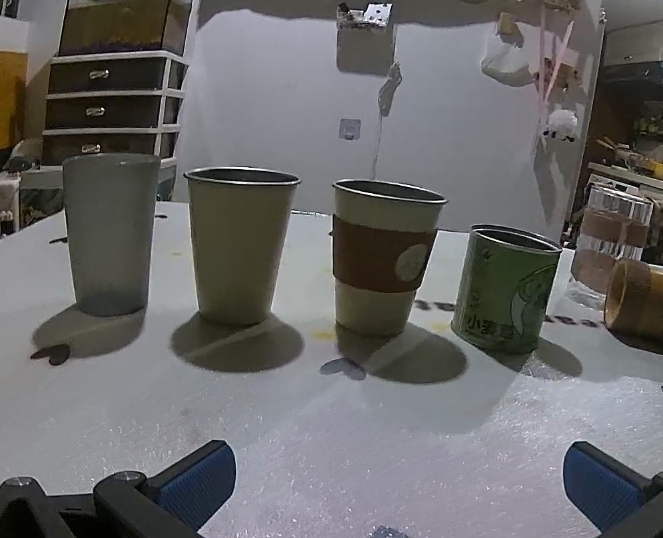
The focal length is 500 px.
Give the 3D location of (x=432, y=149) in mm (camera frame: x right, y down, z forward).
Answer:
(245, -304, 1214)

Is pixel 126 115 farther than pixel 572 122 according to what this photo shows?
No

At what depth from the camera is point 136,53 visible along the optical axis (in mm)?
963

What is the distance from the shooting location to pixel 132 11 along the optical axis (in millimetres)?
973

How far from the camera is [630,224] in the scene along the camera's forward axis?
0.419m

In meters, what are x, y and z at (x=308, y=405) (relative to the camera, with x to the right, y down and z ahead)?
(-0.013, 0.068, 0.245)

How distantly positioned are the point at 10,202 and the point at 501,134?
1.182 m

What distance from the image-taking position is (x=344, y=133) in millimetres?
1210

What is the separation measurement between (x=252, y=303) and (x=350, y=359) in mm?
78

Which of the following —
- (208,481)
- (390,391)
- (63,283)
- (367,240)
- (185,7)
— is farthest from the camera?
(185,7)

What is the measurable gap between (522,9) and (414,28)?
0.934 ft

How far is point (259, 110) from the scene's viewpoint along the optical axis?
1.197 metres

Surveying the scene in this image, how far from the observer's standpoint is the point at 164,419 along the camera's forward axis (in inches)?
8.66

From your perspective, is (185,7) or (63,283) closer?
(63,283)

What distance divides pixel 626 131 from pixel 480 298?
10.874 ft

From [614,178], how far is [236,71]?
2411mm

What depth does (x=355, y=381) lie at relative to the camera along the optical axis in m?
0.273

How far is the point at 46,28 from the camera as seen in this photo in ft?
3.646

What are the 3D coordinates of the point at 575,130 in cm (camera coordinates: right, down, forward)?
(60.5, -37.2, 113.2)

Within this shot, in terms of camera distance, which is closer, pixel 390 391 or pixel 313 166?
pixel 390 391

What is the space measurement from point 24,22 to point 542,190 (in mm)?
1516

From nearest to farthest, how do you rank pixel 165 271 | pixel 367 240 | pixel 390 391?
pixel 390 391 → pixel 367 240 → pixel 165 271

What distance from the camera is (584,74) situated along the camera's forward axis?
112.6cm
